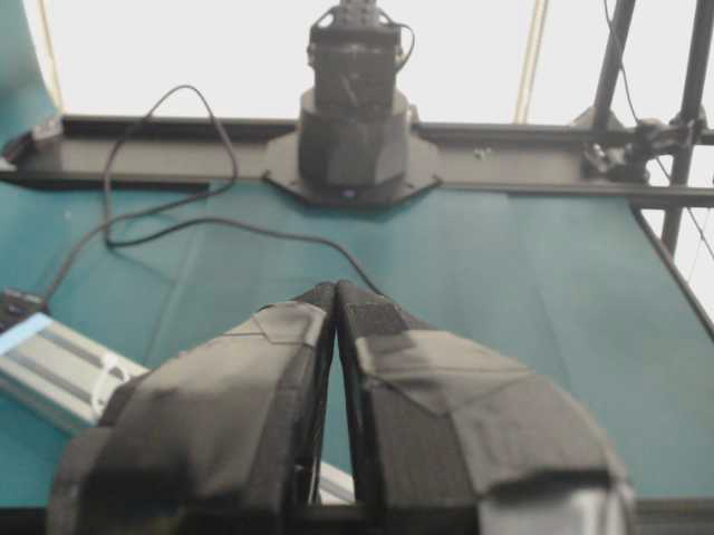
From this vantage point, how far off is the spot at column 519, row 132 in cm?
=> 93.2 cm from the camera.
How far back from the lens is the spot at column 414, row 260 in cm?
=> Approximately 67.8 cm.
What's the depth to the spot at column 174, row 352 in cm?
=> It's 56.3 cm away.
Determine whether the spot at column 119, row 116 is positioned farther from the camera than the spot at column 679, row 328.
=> yes
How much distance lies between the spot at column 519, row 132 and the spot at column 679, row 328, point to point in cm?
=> Approximately 40.0 cm.
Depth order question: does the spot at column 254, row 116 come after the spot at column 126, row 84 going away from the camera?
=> no
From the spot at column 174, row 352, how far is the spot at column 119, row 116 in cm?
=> My estimate is 46.8 cm.
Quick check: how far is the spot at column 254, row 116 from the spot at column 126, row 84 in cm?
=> Around 53.2 cm, point to point.
